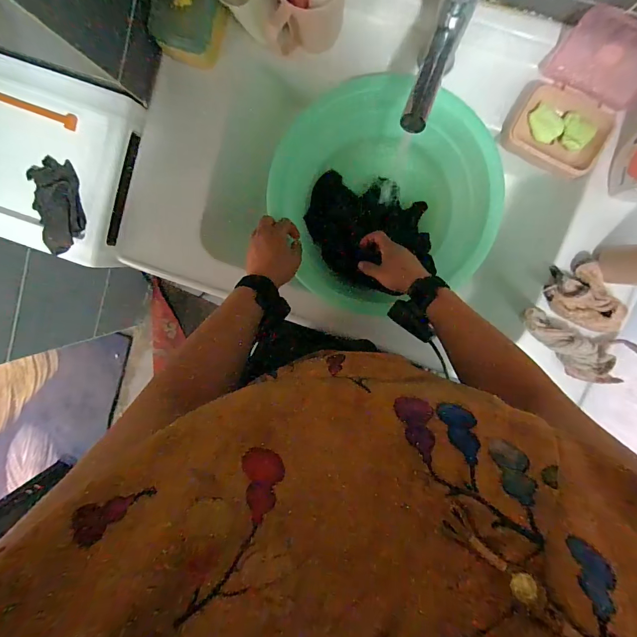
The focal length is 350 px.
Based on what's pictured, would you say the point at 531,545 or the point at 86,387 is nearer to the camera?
the point at 531,545

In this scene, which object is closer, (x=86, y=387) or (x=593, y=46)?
(x=593, y=46)

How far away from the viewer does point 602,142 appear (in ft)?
1.518

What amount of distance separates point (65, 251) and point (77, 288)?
83.0cm

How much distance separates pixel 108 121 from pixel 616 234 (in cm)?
76.8

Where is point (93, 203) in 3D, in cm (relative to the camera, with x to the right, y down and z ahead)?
(-34.7, -17.9, 54.0)

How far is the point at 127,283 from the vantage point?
1.373 meters

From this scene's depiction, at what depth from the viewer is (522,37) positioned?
46.6cm

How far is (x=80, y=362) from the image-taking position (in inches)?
56.15

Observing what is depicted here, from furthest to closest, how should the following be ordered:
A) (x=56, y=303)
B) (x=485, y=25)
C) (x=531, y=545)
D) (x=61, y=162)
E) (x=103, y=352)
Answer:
1. (x=103, y=352)
2. (x=56, y=303)
3. (x=61, y=162)
4. (x=485, y=25)
5. (x=531, y=545)

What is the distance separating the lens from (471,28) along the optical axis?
0.471 meters

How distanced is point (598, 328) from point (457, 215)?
0.866 ft

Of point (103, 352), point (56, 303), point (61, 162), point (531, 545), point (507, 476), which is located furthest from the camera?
point (103, 352)

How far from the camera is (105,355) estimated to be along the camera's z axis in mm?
1441

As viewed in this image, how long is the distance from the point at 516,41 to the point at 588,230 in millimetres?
283

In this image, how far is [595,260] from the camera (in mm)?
492

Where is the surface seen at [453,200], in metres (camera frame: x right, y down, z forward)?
(0.228, -0.201, 0.588)

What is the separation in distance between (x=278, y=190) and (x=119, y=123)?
0.840ft

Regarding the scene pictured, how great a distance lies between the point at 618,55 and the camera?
16.60 inches

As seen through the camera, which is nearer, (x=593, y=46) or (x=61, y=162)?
(x=593, y=46)

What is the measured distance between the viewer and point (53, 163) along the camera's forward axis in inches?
20.86

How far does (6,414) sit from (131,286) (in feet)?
2.700

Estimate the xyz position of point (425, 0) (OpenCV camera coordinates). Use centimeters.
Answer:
(14.1, -41.9, 44.9)
